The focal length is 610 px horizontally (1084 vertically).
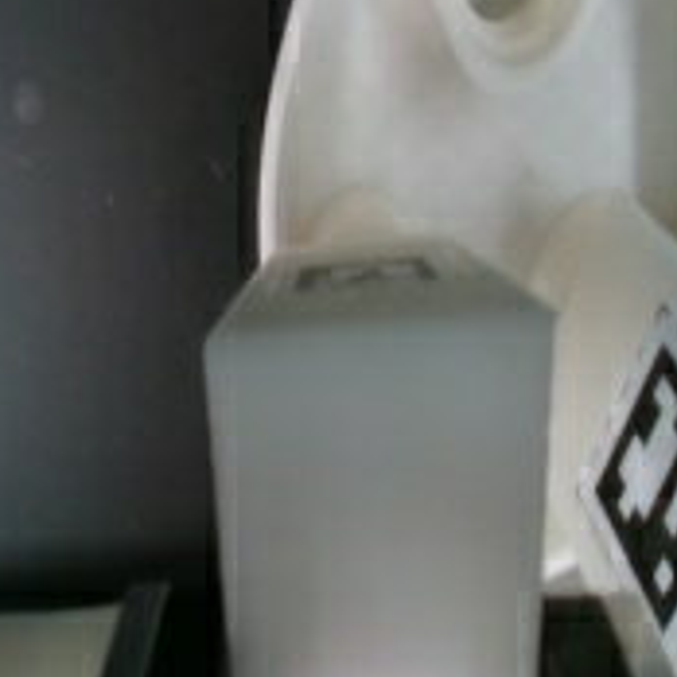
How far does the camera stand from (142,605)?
84 millimetres

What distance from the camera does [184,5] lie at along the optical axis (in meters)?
0.144

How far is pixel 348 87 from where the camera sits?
5.64 inches

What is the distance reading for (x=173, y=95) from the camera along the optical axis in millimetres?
150

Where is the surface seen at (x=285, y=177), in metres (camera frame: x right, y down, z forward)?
(-0.012, -0.021, 0.142)

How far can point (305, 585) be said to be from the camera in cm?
7.3

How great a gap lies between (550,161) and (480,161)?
0.017 metres

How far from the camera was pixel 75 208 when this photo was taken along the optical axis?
0.513 ft

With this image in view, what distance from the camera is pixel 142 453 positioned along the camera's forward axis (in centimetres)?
17.4

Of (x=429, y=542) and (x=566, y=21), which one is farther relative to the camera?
(x=566, y=21)

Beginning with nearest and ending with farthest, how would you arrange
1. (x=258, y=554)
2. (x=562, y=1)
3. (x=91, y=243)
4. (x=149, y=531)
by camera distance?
(x=258, y=554) → (x=562, y=1) → (x=91, y=243) → (x=149, y=531)

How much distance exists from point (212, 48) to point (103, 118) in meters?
0.029

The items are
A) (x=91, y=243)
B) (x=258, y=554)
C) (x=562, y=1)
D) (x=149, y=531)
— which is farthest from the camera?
(x=149, y=531)

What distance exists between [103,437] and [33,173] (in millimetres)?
45

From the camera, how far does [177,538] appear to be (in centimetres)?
18.1

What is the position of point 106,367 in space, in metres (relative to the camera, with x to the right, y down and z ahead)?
(-0.063, 0.004, 0.168)

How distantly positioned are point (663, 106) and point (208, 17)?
0.107 m

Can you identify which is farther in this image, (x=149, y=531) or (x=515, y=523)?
(x=149, y=531)

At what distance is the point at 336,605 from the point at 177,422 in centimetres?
10.8

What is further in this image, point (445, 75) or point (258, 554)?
point (445, 75)

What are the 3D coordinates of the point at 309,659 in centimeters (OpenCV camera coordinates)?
(-0.4, 2.2, 7.5)

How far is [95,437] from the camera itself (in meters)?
0.173
